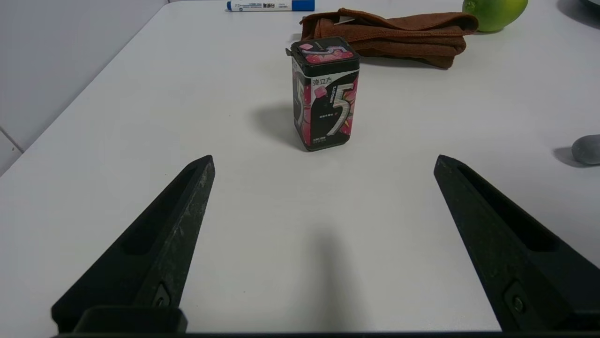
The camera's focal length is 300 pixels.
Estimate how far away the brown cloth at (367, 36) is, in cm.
36.1
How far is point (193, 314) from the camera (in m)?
0.174
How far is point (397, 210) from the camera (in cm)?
22.0
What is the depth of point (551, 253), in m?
0.072
